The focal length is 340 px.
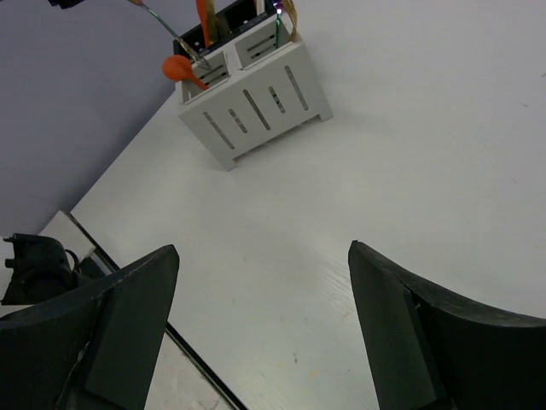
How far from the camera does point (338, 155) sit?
464 mm

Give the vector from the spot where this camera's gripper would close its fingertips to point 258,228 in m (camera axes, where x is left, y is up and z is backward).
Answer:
(0.017, -0.009, -0.310)

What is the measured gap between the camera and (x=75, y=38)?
613mm

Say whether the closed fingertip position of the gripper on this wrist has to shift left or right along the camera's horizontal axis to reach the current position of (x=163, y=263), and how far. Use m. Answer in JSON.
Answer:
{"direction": "left", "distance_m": 0.037}

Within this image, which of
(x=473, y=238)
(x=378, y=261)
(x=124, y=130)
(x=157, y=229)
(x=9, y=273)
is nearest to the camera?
(x=378, y=261)

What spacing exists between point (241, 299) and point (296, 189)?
163 millimetres

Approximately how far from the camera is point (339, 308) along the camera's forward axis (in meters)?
0.359

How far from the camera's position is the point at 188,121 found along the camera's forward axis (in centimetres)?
45.4

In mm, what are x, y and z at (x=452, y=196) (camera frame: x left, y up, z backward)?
(-196, 12, -369)

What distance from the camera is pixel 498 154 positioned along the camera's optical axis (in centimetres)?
37.1

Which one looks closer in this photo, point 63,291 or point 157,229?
point 63,291

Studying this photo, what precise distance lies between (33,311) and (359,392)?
308 mm

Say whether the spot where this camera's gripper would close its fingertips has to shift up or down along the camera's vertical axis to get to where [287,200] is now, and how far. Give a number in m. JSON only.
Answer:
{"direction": "up", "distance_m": 0.029}

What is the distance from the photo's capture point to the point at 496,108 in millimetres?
400

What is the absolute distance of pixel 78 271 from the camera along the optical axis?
1.850 feet

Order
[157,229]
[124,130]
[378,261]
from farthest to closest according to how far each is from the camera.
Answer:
[124,130] > [157,229] > [378,261]

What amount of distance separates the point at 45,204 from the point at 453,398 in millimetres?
792

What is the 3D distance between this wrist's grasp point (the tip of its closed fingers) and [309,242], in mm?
272

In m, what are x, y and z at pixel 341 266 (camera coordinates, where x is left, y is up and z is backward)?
(-0.076, -0.067, -0.382)

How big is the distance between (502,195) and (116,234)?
22.28 inches

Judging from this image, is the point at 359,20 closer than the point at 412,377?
No

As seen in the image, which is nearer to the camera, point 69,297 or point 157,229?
point 69,297

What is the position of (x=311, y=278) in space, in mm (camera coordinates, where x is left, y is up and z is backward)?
(-43, -81, -390)

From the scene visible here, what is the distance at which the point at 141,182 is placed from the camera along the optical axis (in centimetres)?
63.1

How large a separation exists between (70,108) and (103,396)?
0.706 meters

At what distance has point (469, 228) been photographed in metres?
0.344

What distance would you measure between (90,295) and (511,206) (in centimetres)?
38.3
